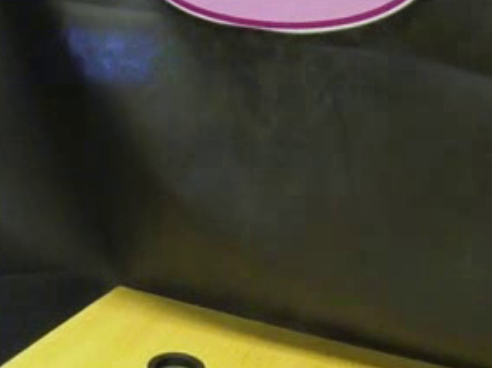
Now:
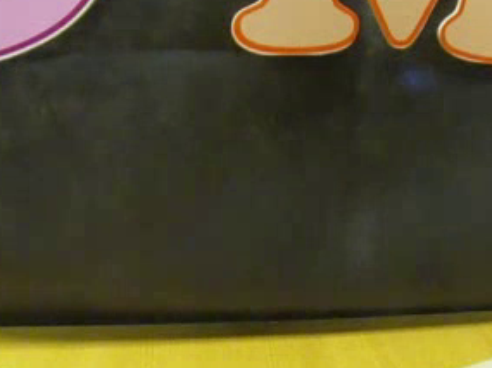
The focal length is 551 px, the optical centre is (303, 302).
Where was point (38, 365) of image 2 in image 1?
[230, 356]
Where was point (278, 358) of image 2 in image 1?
out of view
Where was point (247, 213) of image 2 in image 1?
out of view
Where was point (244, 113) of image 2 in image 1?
out of view
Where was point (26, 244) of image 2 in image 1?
[260, 229]
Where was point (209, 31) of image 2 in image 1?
out of view
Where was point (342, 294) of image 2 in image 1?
out of view
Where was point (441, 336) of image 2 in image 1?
out of view
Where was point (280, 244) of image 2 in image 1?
out of view
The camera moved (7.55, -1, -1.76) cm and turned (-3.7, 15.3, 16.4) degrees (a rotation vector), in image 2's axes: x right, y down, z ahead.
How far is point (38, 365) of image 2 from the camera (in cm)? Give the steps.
In image 1: (230, 356)
Lens distortion: too large to triangulate
Depth by eye ≈ 51.6 cm
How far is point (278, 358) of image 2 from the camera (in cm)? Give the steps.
In image 1: out of view, so can't triangulate
Depth by eye ≈ 54.7 cm
